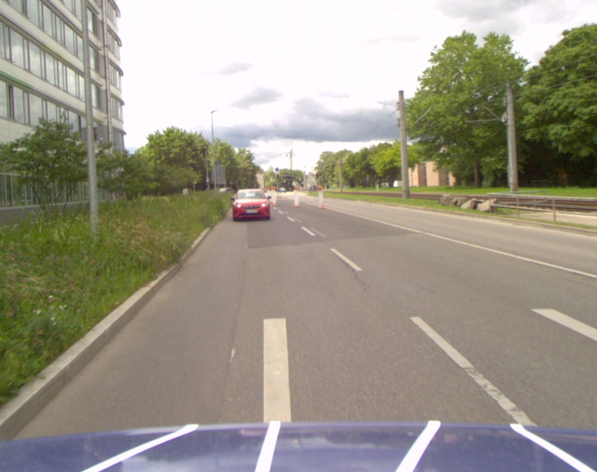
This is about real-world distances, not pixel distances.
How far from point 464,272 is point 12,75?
26.2m

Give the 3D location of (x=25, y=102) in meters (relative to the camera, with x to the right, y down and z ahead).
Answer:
(-16.00, -7.74, 25.97)

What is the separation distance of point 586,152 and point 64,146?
40.0 metres

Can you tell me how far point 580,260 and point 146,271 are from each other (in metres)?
8.67

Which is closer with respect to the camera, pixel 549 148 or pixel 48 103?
pixel 48 103

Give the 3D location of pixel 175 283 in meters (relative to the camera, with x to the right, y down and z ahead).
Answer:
(-2.22, 0.83, 8.40)

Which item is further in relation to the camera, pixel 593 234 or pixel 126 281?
pixel 593 234

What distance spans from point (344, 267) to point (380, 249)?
290 centimetres

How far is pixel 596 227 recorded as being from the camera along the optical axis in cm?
1553

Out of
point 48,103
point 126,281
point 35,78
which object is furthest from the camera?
point 48,103

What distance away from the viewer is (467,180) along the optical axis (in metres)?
70.1

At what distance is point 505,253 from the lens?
1150 cm

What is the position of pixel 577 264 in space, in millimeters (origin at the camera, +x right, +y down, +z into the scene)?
(5373, 517, 9554)

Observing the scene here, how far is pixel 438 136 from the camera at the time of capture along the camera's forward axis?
5019cm

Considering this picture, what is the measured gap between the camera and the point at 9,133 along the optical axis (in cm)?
2420

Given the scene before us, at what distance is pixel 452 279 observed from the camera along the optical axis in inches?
339

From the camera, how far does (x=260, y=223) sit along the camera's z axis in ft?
67.2

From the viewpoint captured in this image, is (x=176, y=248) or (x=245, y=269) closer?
(x=176, y=248)

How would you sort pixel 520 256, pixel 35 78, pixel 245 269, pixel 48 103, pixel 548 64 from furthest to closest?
pixel 548 64 → pixel 48 103 → pixel 35 78 → pixel 520 256 → pixel 245 269

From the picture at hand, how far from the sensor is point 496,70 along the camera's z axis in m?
46.0

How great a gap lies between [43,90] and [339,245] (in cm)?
2485

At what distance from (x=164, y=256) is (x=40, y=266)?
212cm

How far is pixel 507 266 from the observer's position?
9630mm
